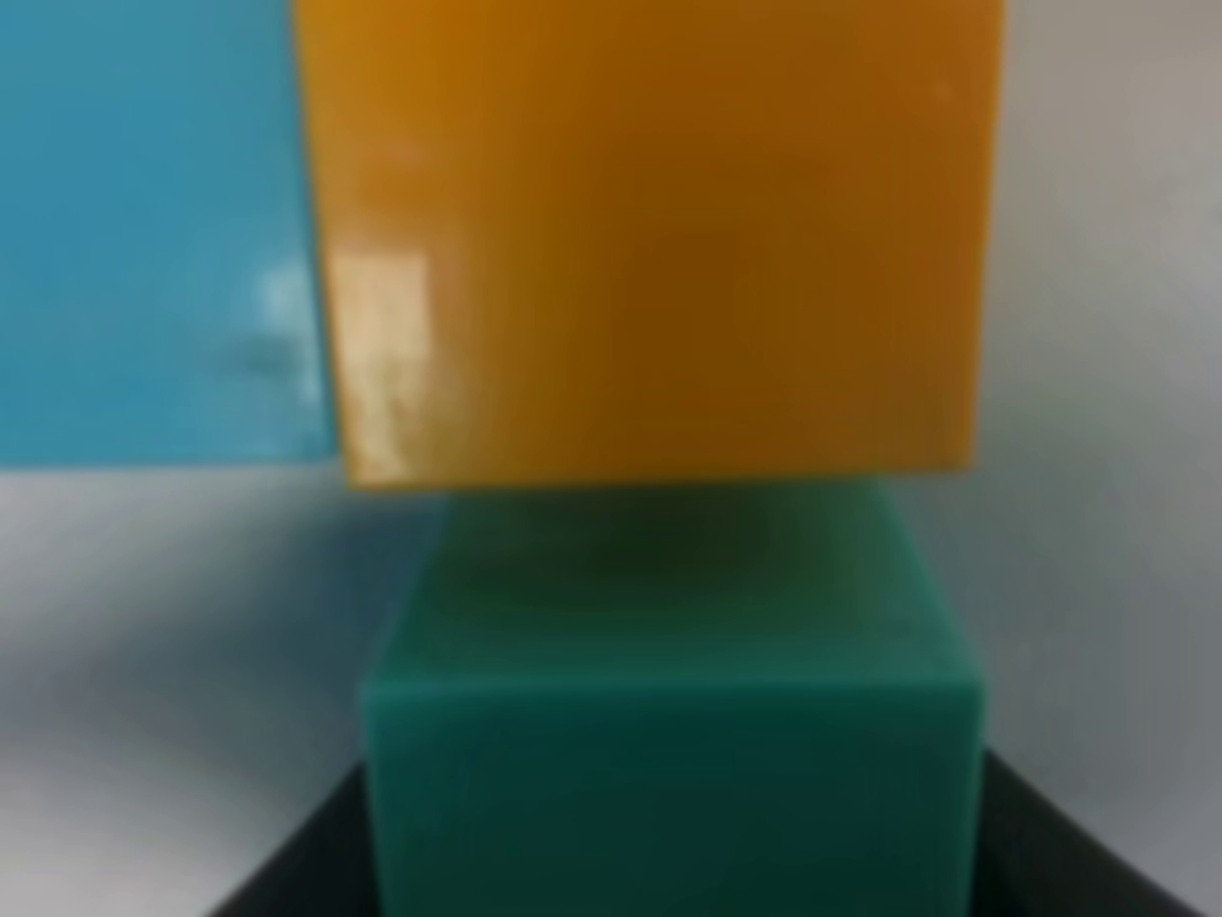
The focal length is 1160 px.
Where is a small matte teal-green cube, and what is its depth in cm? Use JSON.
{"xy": [669, 747], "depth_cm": 7.3}
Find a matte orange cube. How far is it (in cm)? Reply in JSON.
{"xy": [650, 230], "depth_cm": 6.8}
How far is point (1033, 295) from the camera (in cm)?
10.4
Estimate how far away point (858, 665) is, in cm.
7.4
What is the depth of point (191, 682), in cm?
11.1
